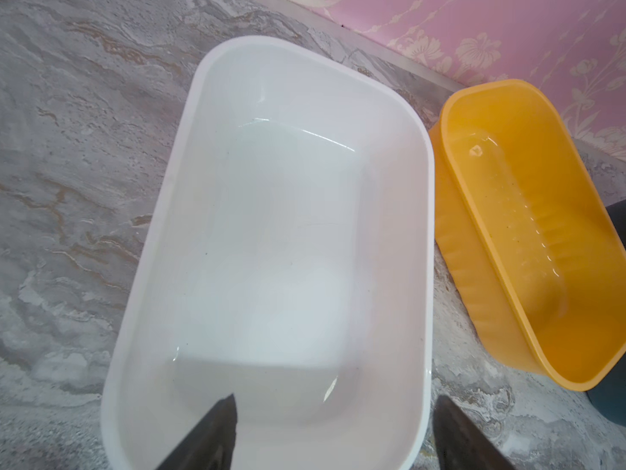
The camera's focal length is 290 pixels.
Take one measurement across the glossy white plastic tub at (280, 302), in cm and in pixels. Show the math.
Actual size ≈ 16.0 cm
Edges: (141, 255), (431, 301)
Apparent size = √((431 - 141)² + (301 - 255)²) = 294 px
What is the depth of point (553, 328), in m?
0.30
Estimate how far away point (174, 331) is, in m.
0.19
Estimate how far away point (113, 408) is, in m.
0.12
